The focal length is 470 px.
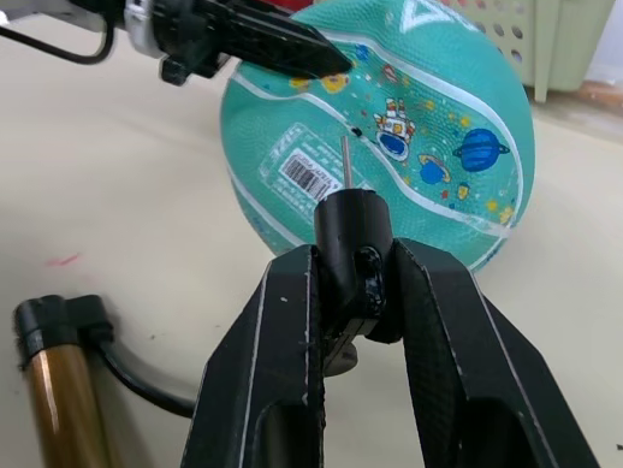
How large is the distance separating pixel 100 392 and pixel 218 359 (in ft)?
0.671

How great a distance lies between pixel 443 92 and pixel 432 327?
0.178 metres

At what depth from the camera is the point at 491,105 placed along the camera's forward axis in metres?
0.217

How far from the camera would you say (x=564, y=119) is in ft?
1.596

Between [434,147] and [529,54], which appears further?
[529,54]

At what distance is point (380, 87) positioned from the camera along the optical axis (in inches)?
9.61

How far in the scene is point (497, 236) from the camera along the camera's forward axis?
22.5cm

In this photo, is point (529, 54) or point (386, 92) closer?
point (386, 92)

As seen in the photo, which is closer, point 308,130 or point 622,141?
point 308,130

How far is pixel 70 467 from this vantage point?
0.646 ft

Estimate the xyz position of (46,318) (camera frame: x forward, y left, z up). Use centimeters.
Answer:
(24.2, 13.8, -4.4)

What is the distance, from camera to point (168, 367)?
9.78 inches

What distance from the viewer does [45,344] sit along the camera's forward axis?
0.759 feet

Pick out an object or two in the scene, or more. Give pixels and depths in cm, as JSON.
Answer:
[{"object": "limp teal rubber ball", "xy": [404, 123], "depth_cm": 23.7}]

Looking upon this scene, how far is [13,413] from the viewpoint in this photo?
9.02 inches

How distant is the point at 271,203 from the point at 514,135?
0.121 metres

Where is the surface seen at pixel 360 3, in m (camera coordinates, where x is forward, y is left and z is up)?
(0.247, -0.026, 0.123)

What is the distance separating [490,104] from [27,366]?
25.7 centimetres
